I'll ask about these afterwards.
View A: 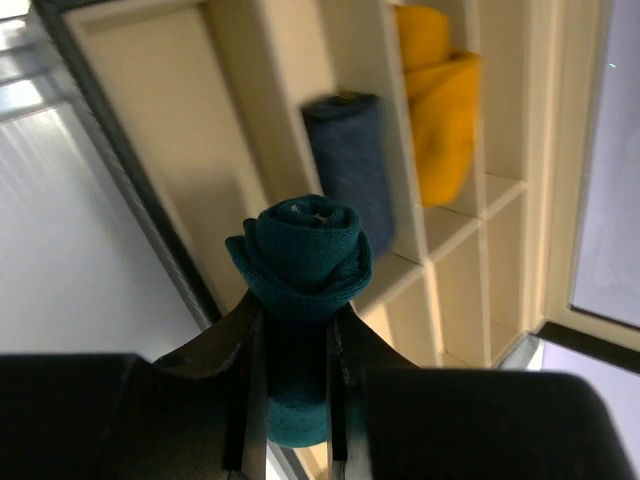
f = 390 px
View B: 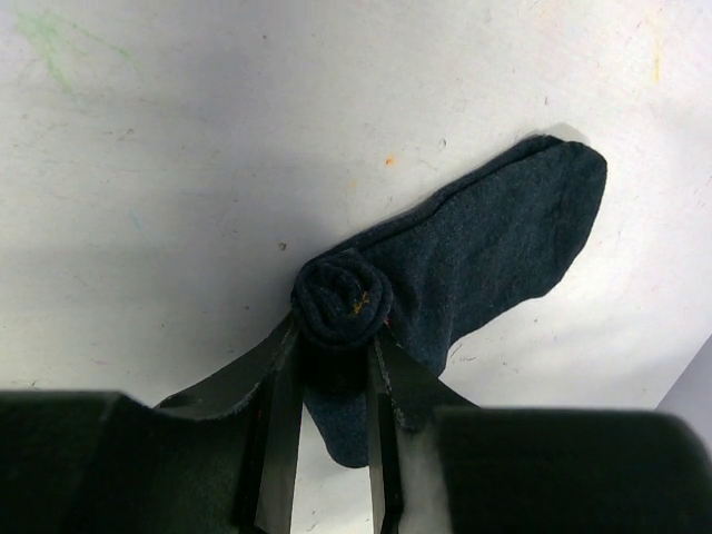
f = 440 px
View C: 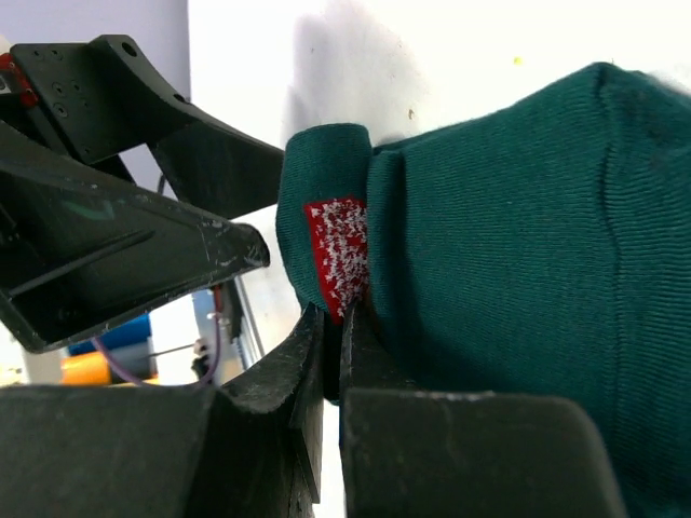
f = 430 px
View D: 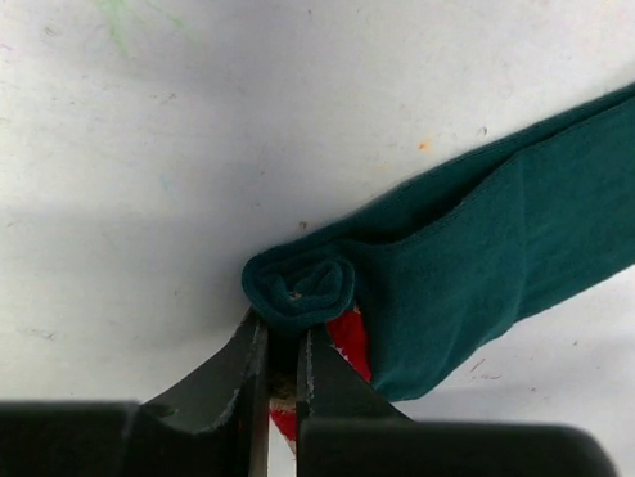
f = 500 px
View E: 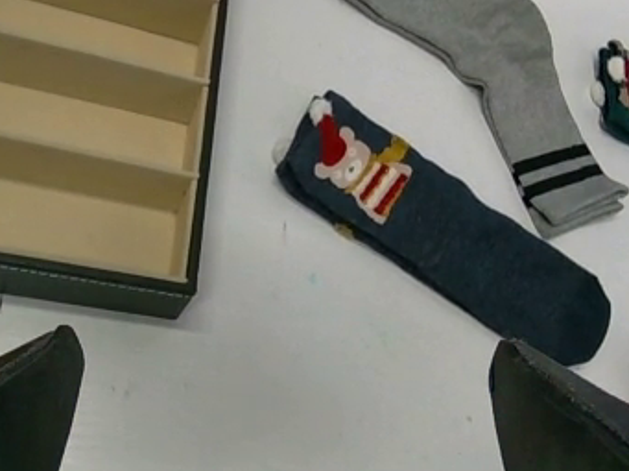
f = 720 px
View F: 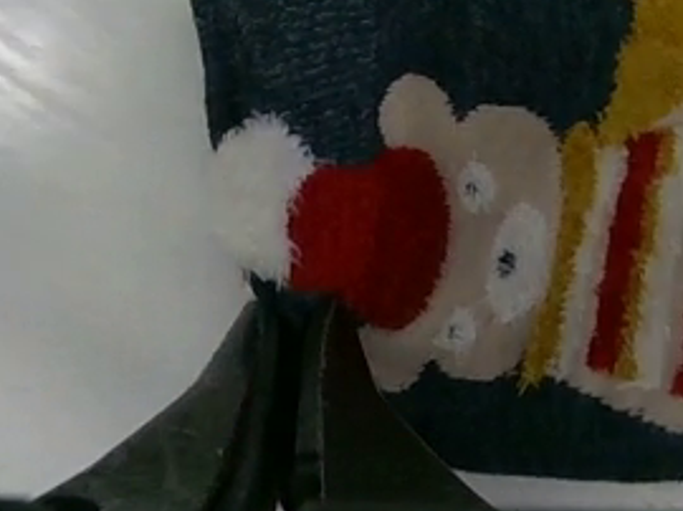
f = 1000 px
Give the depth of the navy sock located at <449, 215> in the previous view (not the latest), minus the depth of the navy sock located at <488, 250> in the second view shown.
29.9 centimetres

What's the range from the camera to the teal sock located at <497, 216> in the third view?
9.5 centimetres

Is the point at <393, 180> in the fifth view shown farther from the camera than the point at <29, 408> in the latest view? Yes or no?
Yes

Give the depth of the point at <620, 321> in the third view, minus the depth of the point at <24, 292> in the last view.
-8.1 centimetres

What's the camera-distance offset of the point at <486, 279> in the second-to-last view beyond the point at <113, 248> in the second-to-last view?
7.8 centimetres

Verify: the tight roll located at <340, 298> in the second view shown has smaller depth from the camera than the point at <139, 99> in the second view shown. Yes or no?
No

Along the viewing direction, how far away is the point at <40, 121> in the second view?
8.7 centimetres

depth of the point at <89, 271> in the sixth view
15.3 centimetres

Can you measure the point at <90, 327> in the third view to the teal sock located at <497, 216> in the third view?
13.4 centimetres

